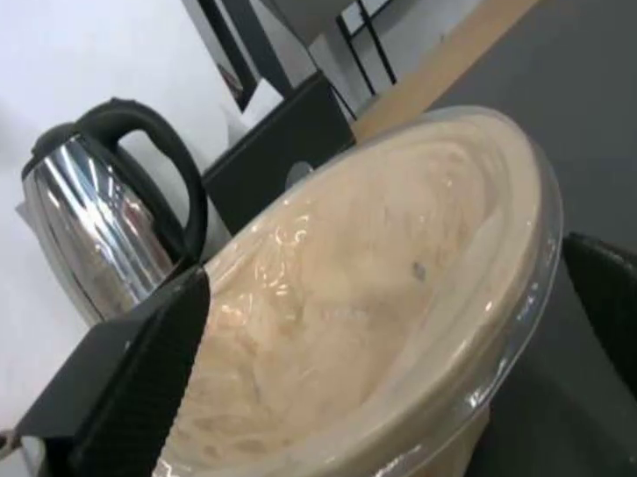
What distance separates the point at (53, 209) from the camera? Roughly is fine. Answer in a sentence.
From the lens, the point at (53, 209) is about 0.60 metres away.
What distance separates the point at (93, 217) from the camera? Roughly is fine. Answer in a sentence.
From the lens, the point at (93, 217) is about 0.61 metres away.
What distance separates the point at (554, 69) from the camera? Roughly is fine. Answer in a sentence.
From the lens, the point at (554, 69) is about 0.33 metres away.
What distance separates the point at (506, 1) from the camera? Roughly is fine. Answer in a sentence.
From the lens, the point at (506, 1) is about 0.63 metres away.
What distance separates the point at (2, 318) from the camera? Roughly is fine. Answer in a sentence.
From the lens, the point at (2, 318) is about 0.75 metres away.
What distance separates the point at (9, 59) from the camera? Roughly is fine. Answer in a sentence.
From the lens, the point at (9, 59) is about 0.68 metres away.
Work out how far the point at (633, 8) is from the camera's viewpoint. Roughly is fine. Answer in a sentence.
The scene depth at the point at (633, 8) is 0.31 metres.
